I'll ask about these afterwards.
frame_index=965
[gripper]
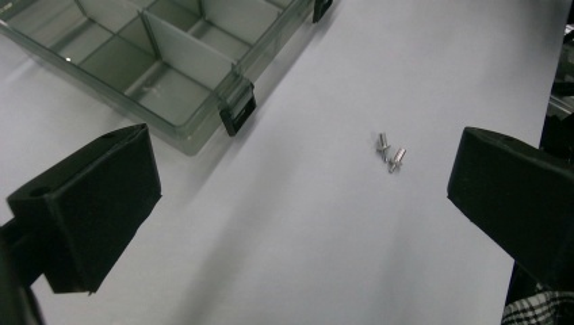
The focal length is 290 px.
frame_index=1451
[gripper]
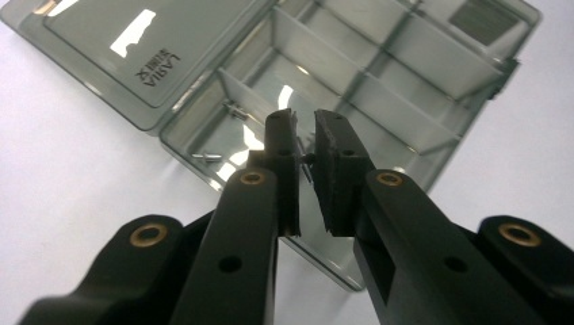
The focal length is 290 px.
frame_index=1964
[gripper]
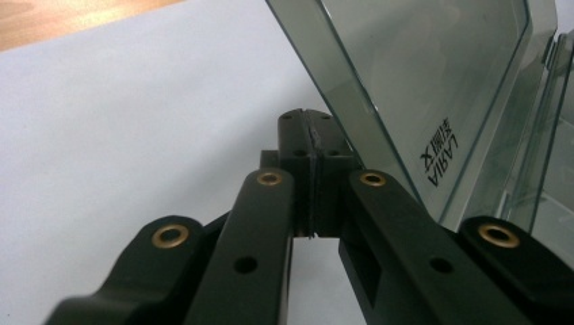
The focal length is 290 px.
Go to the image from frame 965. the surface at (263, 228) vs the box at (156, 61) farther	The box at (156, 61)
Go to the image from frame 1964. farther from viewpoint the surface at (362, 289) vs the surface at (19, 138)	The surface at (19, 138)
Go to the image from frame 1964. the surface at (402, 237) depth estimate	6.0 cm
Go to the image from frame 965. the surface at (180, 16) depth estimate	19.6 cm
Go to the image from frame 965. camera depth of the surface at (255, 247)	16.6 cm
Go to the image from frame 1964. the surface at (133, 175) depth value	12.5 cm
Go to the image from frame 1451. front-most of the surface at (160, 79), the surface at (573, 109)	The surface at (160, 79)
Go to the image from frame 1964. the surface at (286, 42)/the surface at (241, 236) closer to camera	The surface at (241, 236)
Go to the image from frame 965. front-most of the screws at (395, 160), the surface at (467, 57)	The screws at (395, 160)
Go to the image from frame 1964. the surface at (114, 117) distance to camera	13.6 cm
